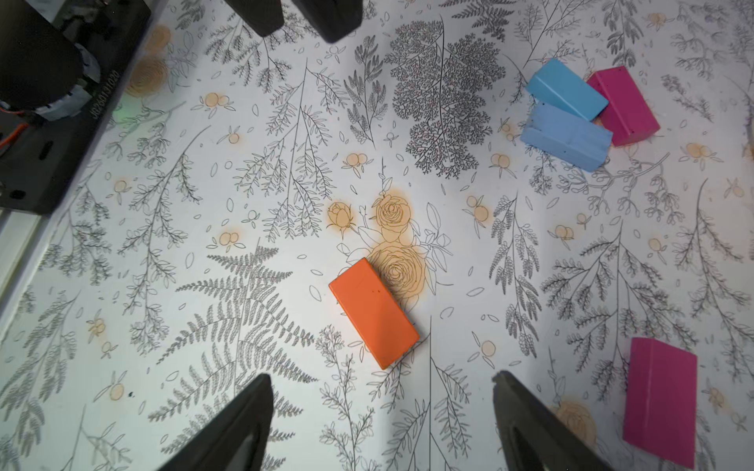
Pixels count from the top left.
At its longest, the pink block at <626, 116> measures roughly 6.3 cm.
